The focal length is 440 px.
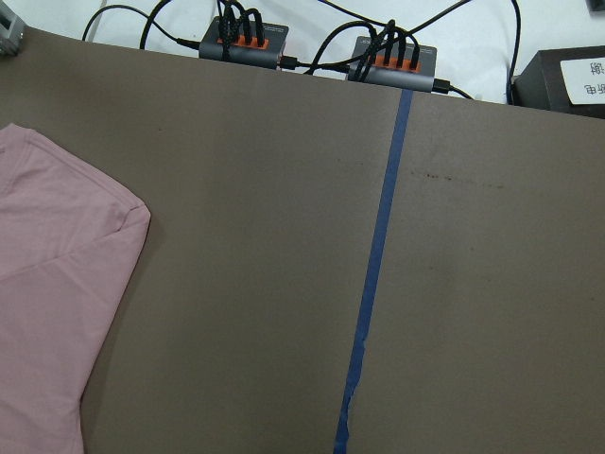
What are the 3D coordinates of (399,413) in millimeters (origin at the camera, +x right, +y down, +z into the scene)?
(73, 144, 334)

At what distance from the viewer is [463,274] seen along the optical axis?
35.6cm

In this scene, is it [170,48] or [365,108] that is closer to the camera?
[365,108]

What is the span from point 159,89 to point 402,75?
0.25 meters

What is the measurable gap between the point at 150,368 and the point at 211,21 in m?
0.41

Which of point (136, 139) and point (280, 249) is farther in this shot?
point (136, 139)

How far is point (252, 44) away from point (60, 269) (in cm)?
31.0

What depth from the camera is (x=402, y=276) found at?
1.175 ft

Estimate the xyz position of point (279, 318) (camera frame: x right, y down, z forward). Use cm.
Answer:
(-2.0, 7.6, 35.6)

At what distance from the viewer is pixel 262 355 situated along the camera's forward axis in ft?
1.15

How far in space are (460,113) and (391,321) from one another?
19.3 centimetres

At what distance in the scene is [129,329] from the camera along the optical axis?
0.36 meters

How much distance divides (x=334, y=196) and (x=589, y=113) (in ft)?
0.86

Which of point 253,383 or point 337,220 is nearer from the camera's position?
point 253,383

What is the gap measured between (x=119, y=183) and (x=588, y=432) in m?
0.43

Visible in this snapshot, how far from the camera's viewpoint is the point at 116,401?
1.144 feet

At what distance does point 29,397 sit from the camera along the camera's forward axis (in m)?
0.35

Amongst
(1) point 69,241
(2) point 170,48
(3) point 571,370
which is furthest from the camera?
(2) point 170,48

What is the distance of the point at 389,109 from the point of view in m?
0.39

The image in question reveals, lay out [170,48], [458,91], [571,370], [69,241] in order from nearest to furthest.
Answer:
[571,370] < [69,241] < [458,91] < [170,48]

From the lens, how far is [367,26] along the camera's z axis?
0.45 m

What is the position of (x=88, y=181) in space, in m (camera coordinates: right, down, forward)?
(-0.194, -0.040, 0.393)

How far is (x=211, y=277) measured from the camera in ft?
1.21
